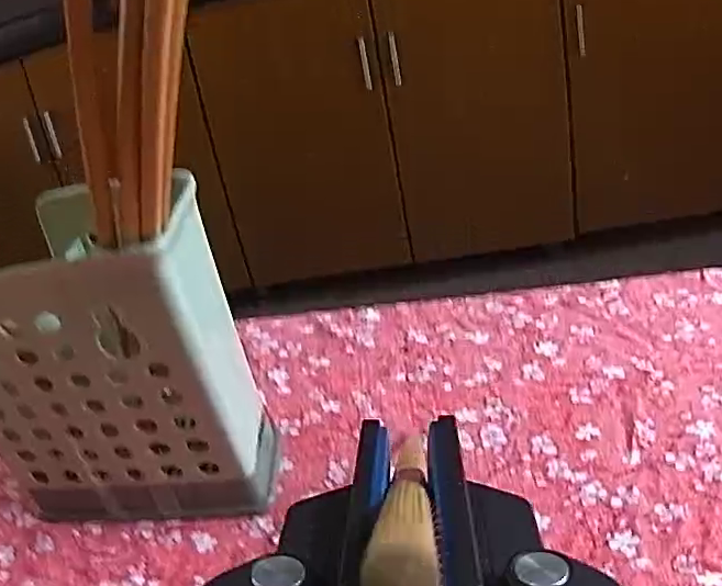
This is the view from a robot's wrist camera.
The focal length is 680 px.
1. distance the pale green perforated utensil holder at [103, 371] and the spot at pixel [318, 409]
approx. 0.131 metres
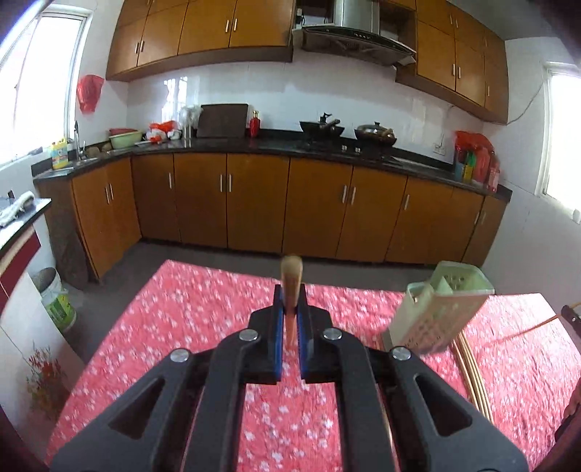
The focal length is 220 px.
2. distance the red floral cloth at [182, 327] and the pale perforated utensil holder at [436, 316]
approx. 0.365 metres
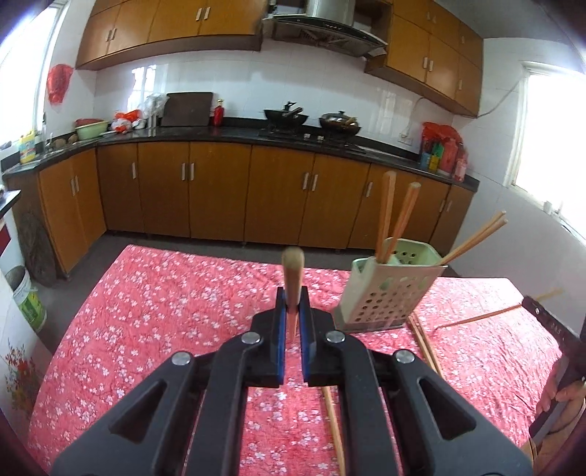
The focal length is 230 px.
3. distance the pale green perforated utensil holder at [388, 289] and the spot at pixel [196, 252]
approx. 1.386 metres
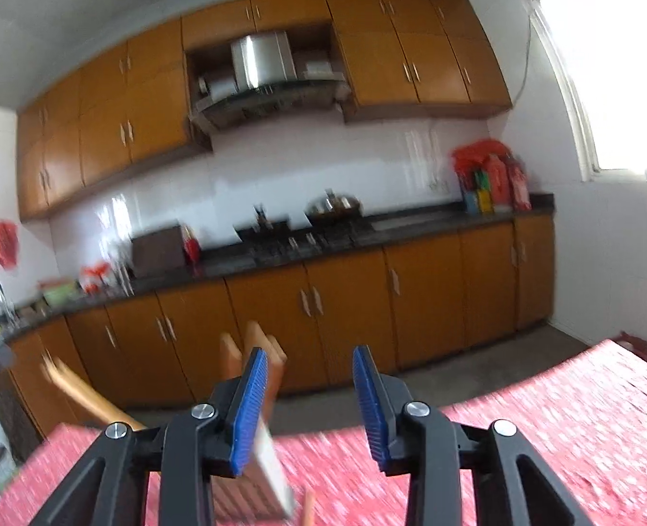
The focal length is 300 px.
4. distance the holder at [258, 482] and the spot at pixel [417, 197]
approx. 1.955 metres
